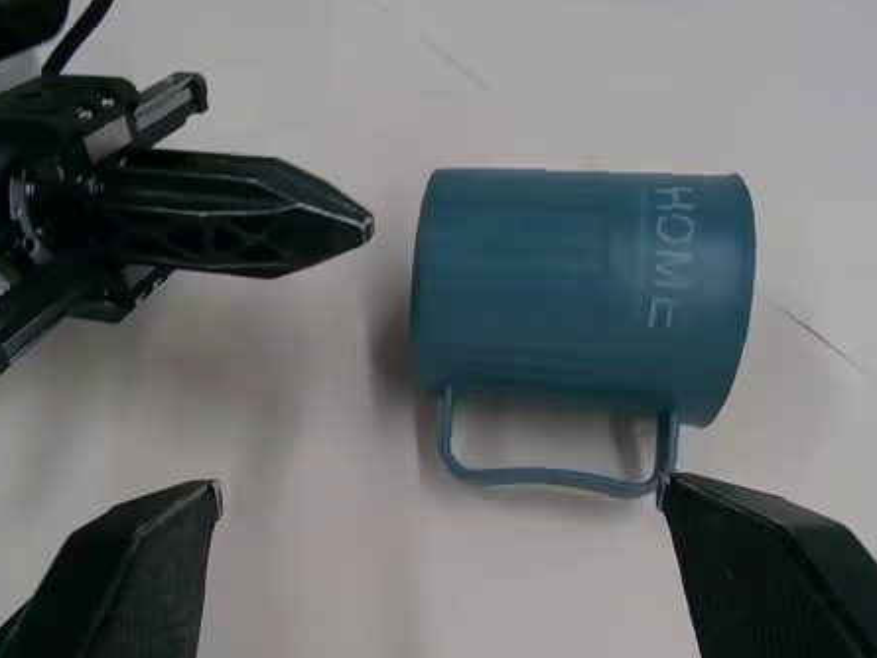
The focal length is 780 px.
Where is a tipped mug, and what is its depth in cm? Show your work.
Position in the image: (582, 280)
Endpoints: (412, 332), (745, 339)
Apparent span = sqrt((745 - 412)^2 + (339 - 332)^2) = 333 px
True span ≈ 9.4 cm
Depth = focal length * true span / apparent span = 780 * 9.4 / 333 = 22.0 cm
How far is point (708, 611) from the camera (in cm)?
8.9
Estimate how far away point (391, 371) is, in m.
0.276
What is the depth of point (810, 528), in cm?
7.3
